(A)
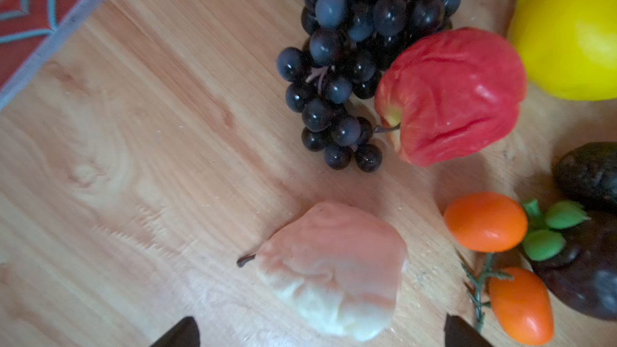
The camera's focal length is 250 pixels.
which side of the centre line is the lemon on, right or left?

right

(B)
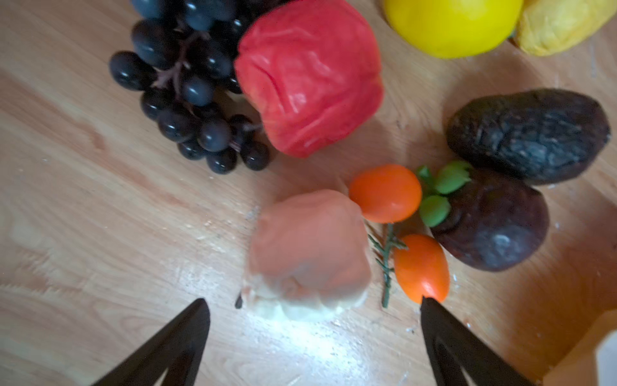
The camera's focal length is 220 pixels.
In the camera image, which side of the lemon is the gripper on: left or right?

left

